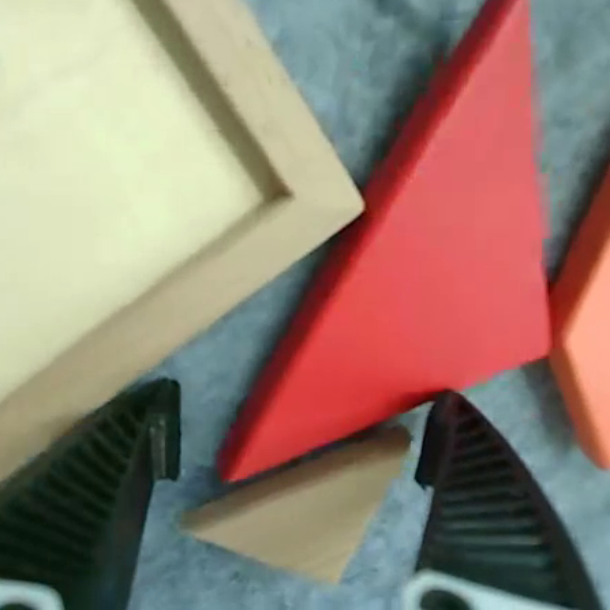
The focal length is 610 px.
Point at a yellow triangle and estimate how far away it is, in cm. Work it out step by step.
Pixel: (299, 520)
Opposite edges: (291, 469), (336, 581)
Span in pixels = sqrt((336 - 291)**2 + (581 - 469)**2) = 121 px
Real span ~ 2.5 cm
Depth = focal length * real span / span in pixels = 610 * 2.5 / 121 = 12.6 cm
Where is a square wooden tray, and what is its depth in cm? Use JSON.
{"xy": [37, 156], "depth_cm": 10.5}
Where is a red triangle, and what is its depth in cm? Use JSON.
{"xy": [426, 299], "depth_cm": 11.2}
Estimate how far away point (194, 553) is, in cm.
13.0
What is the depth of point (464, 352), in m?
0.12
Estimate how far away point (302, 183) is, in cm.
10.6
